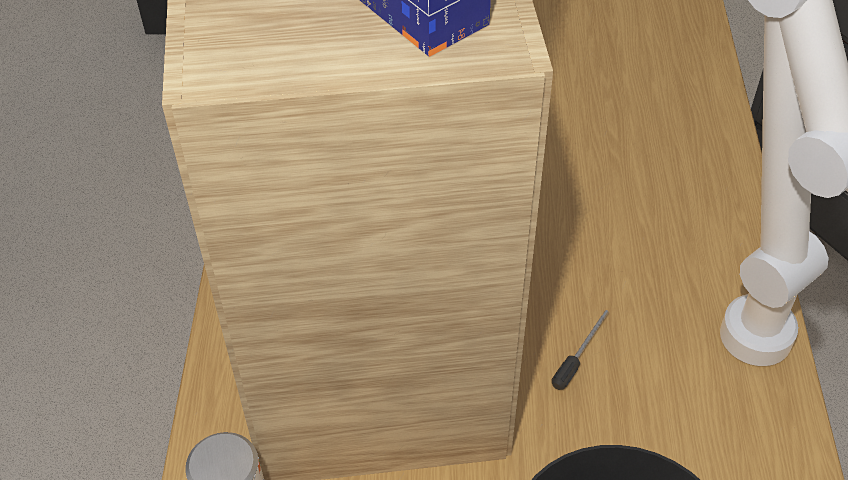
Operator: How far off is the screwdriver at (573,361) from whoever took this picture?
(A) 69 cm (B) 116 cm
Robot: (B)
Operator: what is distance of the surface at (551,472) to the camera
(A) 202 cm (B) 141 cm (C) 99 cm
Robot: (C)
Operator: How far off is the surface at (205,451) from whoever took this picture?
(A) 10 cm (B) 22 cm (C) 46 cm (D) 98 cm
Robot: (D)
